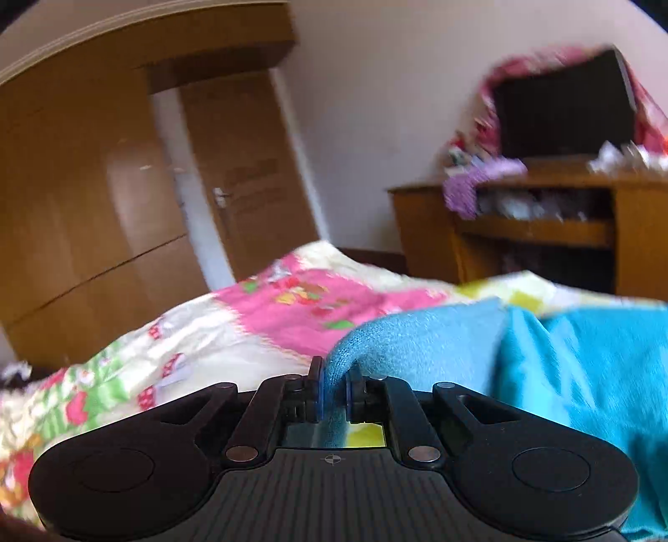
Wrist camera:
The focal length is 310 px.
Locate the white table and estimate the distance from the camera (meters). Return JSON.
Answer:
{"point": null, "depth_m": null}
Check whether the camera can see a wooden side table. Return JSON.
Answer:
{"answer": true}
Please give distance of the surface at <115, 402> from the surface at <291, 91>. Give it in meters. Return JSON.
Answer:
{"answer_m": 2.81}
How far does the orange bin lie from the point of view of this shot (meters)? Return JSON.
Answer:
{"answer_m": null}
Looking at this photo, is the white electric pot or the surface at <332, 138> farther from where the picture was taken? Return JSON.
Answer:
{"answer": null}
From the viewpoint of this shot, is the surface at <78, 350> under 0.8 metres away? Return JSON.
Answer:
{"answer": false}
